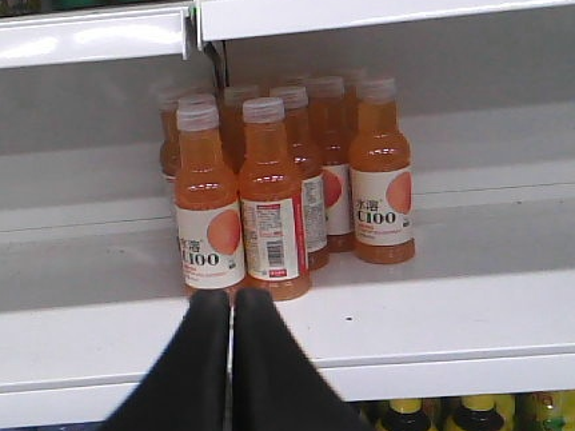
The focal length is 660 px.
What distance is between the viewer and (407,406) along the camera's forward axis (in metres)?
0.667

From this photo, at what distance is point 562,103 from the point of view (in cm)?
84.4

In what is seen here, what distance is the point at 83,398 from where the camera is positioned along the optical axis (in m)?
0.550

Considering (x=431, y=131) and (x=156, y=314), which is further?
(x=431, y=131)

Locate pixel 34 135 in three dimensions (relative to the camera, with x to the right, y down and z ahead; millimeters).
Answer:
(-327, -103, 825)

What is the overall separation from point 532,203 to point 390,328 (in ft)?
1.191

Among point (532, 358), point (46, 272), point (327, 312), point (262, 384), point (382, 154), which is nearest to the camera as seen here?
point (262, 384)

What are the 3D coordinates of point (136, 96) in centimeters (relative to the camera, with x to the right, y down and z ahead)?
(-19.1, -15.0, 81.6)

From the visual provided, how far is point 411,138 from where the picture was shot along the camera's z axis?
0.852m

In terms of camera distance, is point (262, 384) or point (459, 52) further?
point (459, 52)

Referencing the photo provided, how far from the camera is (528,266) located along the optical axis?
27.60 inches

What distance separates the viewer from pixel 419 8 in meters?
0.449

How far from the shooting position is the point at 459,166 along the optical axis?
86.3 cm

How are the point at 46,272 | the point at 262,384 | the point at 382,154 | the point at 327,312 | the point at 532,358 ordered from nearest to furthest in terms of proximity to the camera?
1. the point at 262,384
2. the point at 532,358
3. the point at 327,312
4. the point at 382,154
5. the point at 46,272

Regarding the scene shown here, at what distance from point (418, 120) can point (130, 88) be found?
1.200ft

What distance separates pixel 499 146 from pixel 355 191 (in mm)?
250

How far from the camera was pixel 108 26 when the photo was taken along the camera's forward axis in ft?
1.462

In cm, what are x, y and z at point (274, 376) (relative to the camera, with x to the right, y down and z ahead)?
(-0.2, 2.1, 8.7)

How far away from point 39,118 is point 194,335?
79.5 centimetres

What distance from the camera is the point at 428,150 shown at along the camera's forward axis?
2.811ft

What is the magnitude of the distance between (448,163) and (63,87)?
49.9cm

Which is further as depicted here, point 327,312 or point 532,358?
point 327,312

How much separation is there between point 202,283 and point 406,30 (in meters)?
0.403
